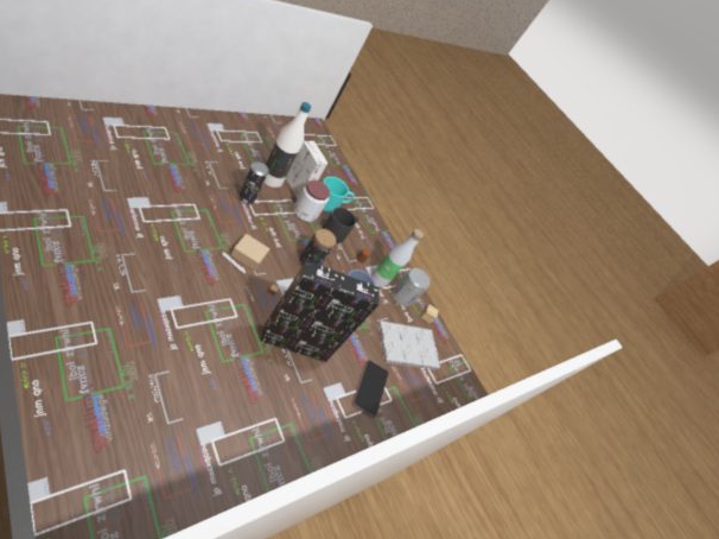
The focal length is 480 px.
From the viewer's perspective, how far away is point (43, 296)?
998 mm

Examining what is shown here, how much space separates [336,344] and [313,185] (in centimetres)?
52.8

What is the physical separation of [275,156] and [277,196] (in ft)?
0.44

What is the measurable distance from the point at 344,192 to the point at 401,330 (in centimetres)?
50.5

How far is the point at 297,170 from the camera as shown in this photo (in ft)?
5.02

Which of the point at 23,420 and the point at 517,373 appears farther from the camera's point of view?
the point at 517,373

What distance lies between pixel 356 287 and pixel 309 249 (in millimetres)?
346

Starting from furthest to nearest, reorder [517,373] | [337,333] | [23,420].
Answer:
[517,373] > [337,333] > [23,420]

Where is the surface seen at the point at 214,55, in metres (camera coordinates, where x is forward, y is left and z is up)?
(1.450, 0.454, 0.669)

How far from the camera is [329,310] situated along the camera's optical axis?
3.517 ft

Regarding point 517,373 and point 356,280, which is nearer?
point 356,280

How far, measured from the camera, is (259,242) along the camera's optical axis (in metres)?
1.32

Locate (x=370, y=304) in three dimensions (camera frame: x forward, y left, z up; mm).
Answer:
(1047, -23, -75)

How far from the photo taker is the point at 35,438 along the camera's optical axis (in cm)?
85.0

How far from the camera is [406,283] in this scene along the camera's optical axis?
143.6 centimetres

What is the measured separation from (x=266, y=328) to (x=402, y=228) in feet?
5.93

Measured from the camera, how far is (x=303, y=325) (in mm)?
1123

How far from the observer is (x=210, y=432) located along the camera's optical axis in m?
1.00

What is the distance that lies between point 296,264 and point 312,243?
0.317 feet

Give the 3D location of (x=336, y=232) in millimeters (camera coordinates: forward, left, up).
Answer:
(1481, 73, 116)

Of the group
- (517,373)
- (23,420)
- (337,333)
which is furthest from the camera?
(517,373)

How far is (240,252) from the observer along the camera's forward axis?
127.6cm
